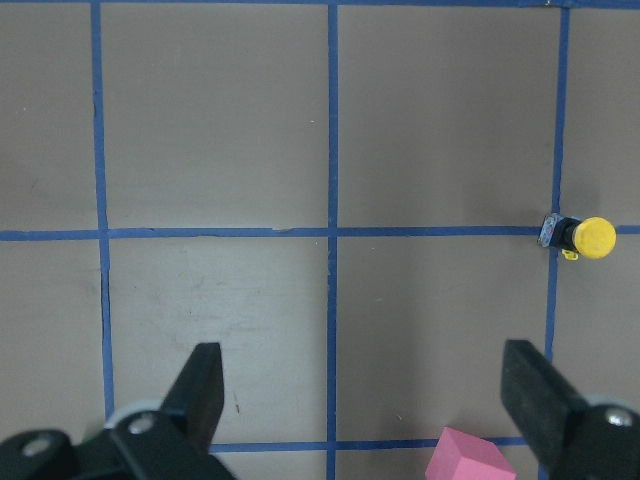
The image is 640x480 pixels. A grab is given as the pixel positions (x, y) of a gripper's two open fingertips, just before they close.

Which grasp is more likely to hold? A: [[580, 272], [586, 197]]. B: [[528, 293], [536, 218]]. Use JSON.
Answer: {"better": "A", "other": "misses"}

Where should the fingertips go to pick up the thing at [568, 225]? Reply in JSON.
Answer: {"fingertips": [[572, 264], [583, 205]]}

